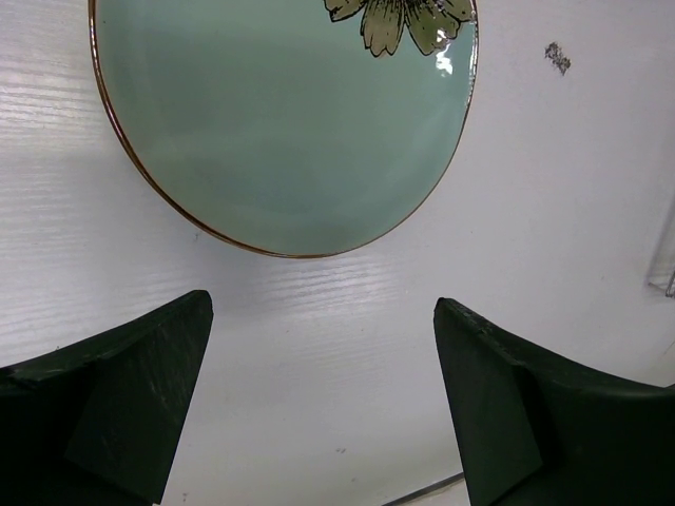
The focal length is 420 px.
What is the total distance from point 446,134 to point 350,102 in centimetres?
6.4

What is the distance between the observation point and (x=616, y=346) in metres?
0.471

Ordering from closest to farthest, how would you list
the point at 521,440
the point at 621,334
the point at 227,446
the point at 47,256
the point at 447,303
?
the point at 521,440 → the point at 447,303 → the point at 47,256 → the point at 227,446 → the point at 621,334

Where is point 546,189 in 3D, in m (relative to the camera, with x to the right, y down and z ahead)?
(0.170, -0.055, 0.334)

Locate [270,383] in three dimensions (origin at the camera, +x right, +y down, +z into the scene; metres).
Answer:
(-0.045, 0.085, 0.277)

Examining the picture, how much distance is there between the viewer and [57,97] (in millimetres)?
178

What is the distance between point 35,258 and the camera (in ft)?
0.636

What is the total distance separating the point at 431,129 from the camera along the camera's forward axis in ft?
0.821

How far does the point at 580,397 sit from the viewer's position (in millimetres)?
61

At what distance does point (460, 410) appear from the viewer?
0.118 metres

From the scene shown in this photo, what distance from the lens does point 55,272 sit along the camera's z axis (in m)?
0.200

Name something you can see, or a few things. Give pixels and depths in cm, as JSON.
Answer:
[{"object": "dark flower", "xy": [384, 23], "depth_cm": 22.3}]

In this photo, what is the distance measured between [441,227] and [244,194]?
0.148 metres

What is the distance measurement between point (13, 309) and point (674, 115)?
0.520 m

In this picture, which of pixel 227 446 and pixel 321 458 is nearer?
pixel 227 446

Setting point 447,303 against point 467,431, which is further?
point 447,303

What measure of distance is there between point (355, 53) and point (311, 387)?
217 millimetres

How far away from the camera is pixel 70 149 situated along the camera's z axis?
0.186m
